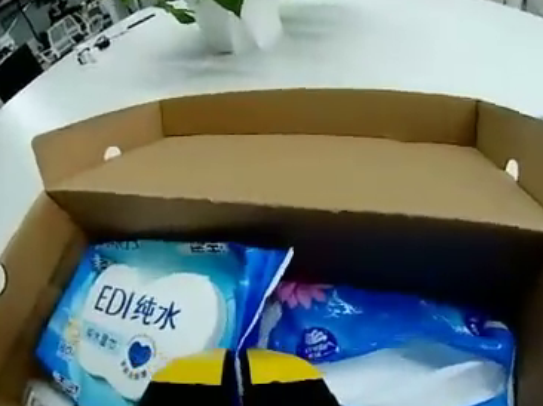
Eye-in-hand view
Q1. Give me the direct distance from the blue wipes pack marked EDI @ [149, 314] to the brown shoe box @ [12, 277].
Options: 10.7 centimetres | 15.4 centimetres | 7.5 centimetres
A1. 10.7 centimetres

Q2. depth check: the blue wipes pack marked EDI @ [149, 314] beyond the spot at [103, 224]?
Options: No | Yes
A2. No

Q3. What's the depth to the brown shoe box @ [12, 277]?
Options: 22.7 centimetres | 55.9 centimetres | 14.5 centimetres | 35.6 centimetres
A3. 14.5 centimetres

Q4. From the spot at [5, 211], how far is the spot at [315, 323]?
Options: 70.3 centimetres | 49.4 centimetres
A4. 49.4 centimetres

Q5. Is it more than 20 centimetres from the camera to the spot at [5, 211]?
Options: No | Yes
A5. Yes

